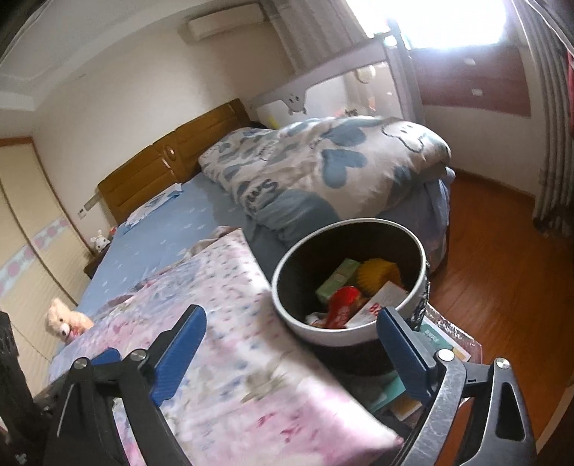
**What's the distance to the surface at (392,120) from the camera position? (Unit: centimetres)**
About 61.0 centimetres

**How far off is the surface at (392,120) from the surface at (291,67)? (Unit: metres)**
About 2.267 metres

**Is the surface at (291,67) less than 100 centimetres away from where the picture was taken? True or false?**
False

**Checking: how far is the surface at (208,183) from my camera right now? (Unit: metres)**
About 1.608 metres

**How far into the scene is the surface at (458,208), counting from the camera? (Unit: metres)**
About 1.102 metres

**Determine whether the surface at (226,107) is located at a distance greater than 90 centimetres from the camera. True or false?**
True

